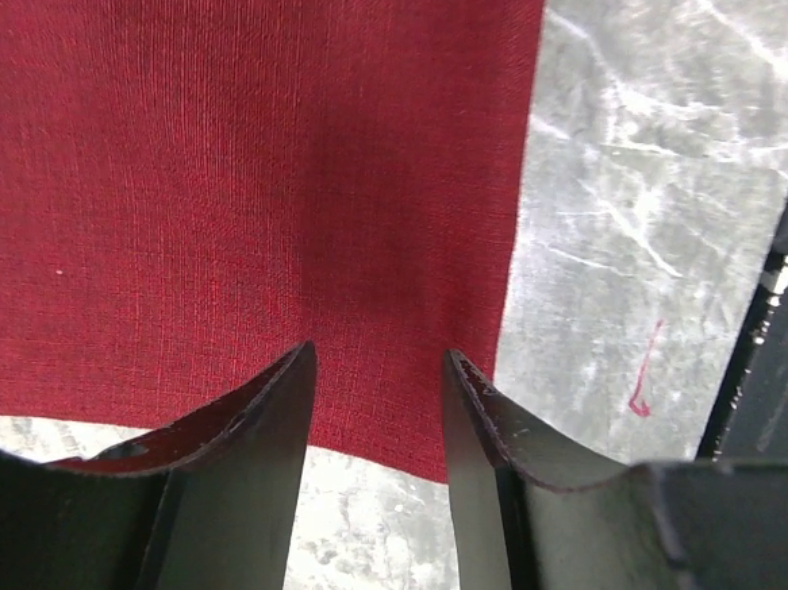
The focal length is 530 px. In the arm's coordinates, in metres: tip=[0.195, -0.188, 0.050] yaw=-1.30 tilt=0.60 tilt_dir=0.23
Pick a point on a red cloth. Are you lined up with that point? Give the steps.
Red cloth: pixel (230, 165)
Going straight down, the gripper lands at: (379, 318)
Error right in the image ≈ -0.048 m
Error up in the image ≈ 0.052 m
Image right, in the arm's axes = (cos(yaw), sin(yaw)) = (cos(-1.30), sin(-1.30)) = (0.267, -0.964)
Image up, in the arm's axes = (-sin(yaw), cos(yaw)) = (0.964, 0.267)
Move = error right × image right + error up × image up = -0.048 × (0.267, -0.964) + 0.052 × (0.964, 0.267) = (0.037, 0.060) m
New position = tip + move = (0.195, -0.188) + (0.037, 0.060) = (0.232, -0.128) m
Length of the move = √(0.037² + 0.060²) = 0.070 m
Lined up (within 0.02 m)? 0.070 ≥ 0.02, so no
